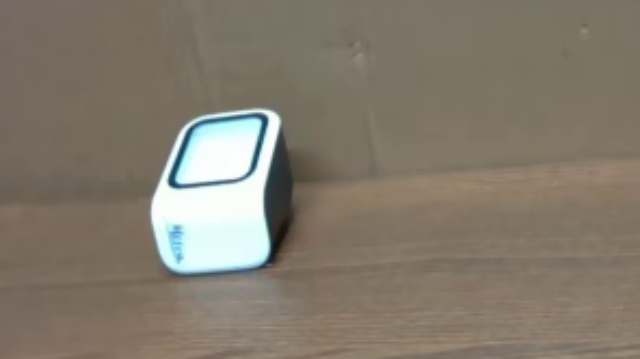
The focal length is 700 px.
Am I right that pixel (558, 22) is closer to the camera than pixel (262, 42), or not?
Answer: yes
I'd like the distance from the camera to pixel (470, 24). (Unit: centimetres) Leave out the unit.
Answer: 56.3
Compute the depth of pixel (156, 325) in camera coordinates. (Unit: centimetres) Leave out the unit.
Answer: 49.7
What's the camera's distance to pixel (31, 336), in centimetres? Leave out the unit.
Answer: 52.2
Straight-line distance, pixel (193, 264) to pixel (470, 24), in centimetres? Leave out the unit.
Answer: 28.8
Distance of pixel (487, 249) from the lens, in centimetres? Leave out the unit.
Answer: 48.6
